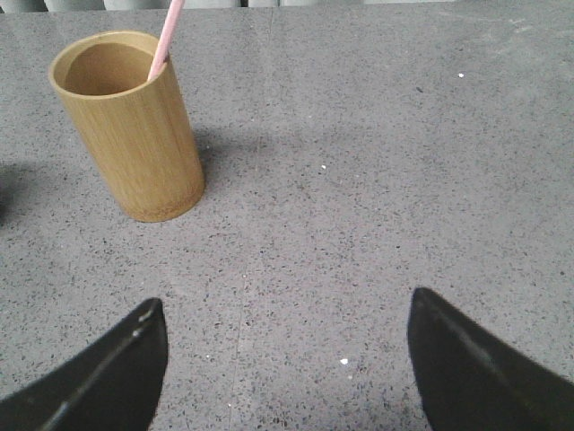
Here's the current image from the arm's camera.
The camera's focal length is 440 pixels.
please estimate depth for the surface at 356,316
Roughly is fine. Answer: 31 centimetres
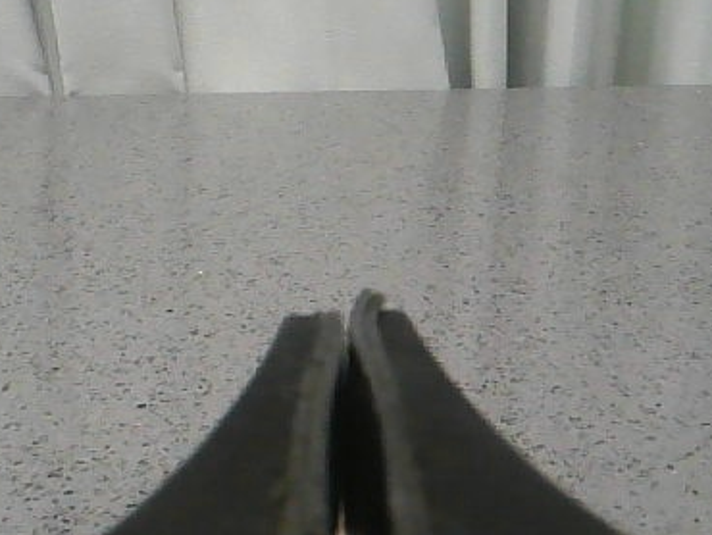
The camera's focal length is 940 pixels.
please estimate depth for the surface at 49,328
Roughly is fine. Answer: 36 centimetres
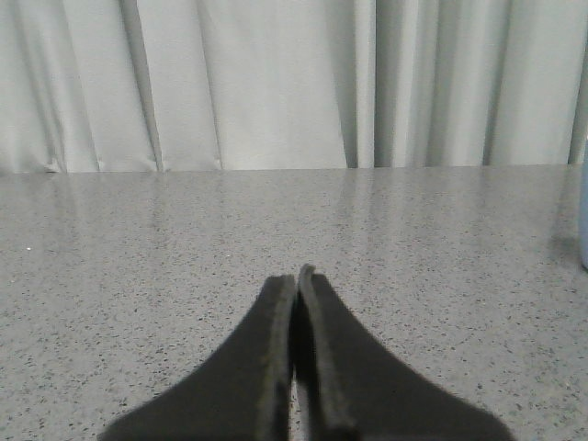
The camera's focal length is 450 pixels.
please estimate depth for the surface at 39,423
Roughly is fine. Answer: 22 centimetres
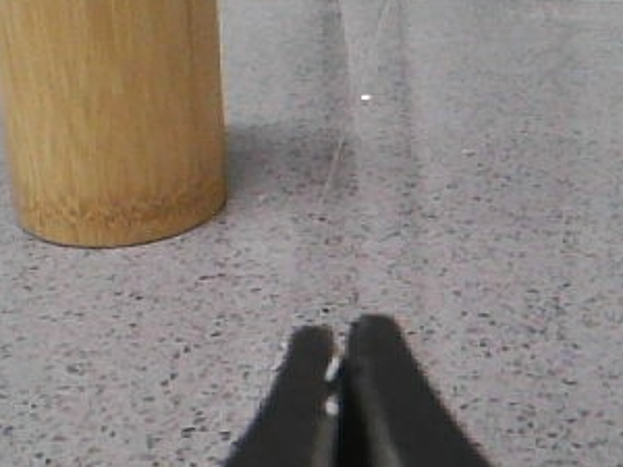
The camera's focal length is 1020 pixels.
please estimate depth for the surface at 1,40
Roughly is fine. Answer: 33 centimetres
